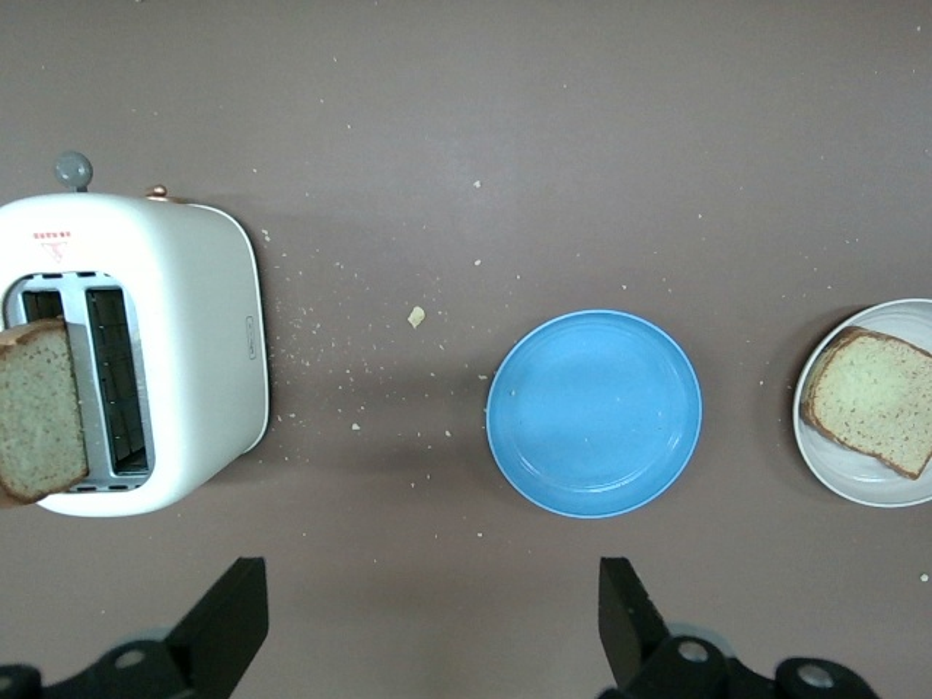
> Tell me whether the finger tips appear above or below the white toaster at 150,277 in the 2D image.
below
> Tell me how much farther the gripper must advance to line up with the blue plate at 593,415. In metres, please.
0.372
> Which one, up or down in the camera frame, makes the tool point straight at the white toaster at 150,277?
up
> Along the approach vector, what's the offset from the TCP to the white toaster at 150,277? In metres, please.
0.208
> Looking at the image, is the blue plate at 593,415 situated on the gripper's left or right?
right
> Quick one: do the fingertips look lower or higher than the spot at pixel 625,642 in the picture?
higher
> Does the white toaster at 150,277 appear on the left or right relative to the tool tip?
left
